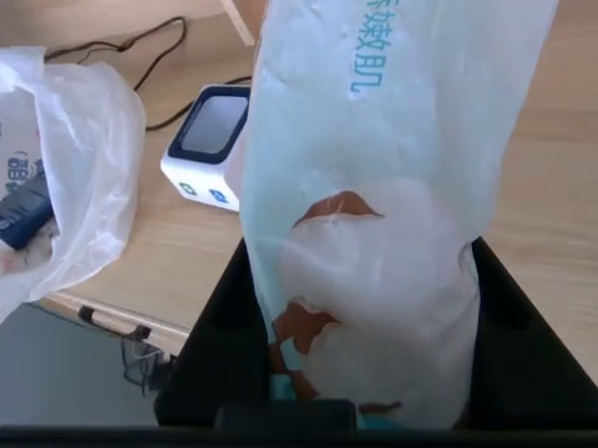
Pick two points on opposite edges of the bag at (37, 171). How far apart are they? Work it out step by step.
Physical span ≈ 26.3 cm
Edges: (37, 47), (37, 299)
Span in the image = 299 - 47 = 252 px
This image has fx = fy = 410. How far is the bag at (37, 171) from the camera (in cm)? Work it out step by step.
Distance = focal length · physical span / span in the image = 410 · 26.3 / 252 = 42.8 cm
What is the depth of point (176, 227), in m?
0.431
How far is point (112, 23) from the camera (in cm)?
77.9
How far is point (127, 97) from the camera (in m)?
0.458
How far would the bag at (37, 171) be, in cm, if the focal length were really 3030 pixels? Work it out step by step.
Distance = focal length · physical span / span in the image = 3030 · 26.3 / 252 = 316.2 cm
